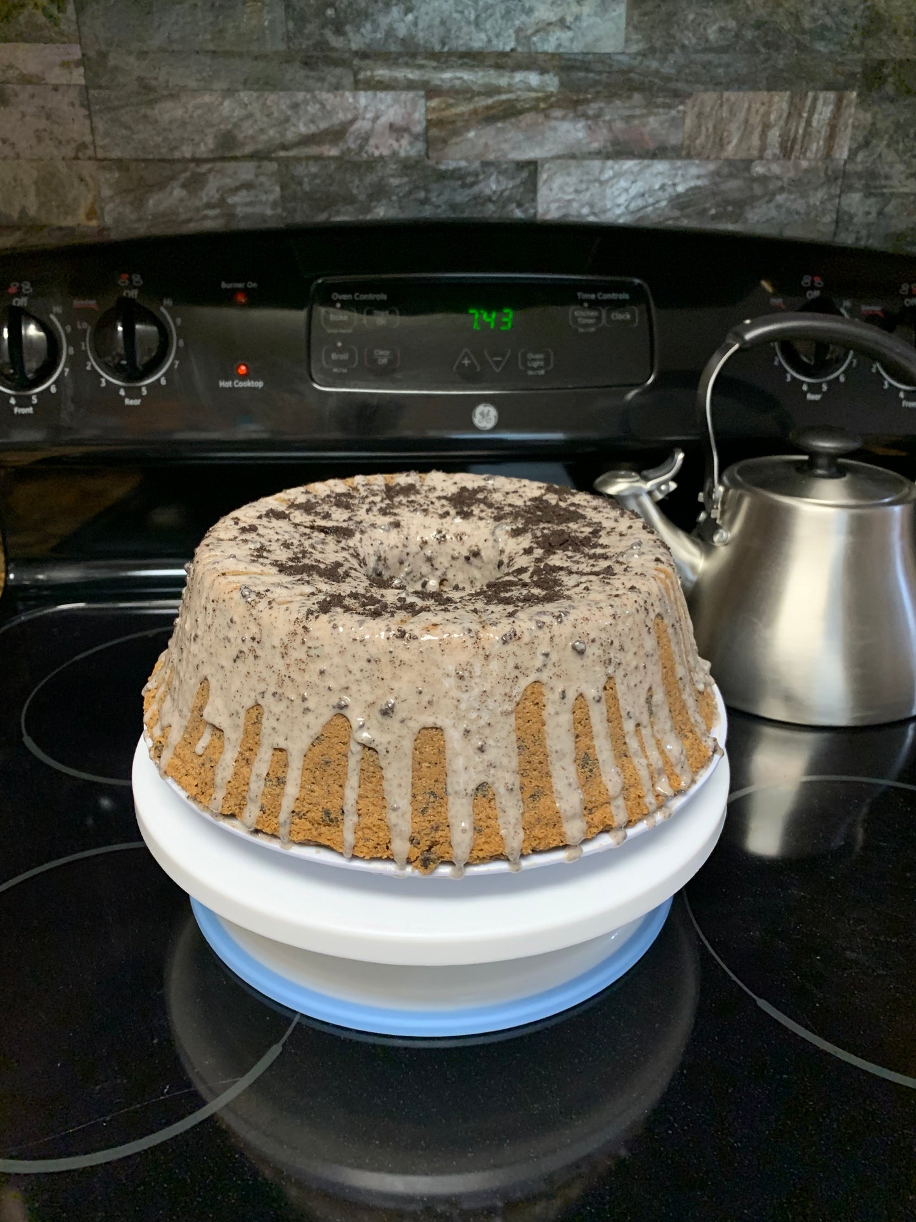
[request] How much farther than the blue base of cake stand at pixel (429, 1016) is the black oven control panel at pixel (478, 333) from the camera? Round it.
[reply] 11 inches
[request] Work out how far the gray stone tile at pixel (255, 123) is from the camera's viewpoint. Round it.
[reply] 35 inches
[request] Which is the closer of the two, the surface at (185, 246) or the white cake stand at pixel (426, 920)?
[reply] The white cake stand at pixel (426, 920)
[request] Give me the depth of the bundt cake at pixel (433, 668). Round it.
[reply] 22 inches
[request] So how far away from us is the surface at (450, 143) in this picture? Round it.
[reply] 36 inches
